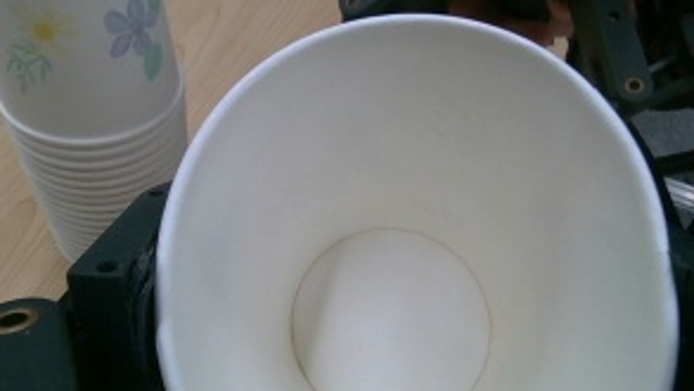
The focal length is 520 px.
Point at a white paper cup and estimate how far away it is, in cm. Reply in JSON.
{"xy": [418, 304], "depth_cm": 12.2}
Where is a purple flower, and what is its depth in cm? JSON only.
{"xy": [126, 24], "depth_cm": 17.1}
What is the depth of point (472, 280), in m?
0.118
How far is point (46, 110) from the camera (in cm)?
18.2
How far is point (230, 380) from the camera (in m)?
0.083
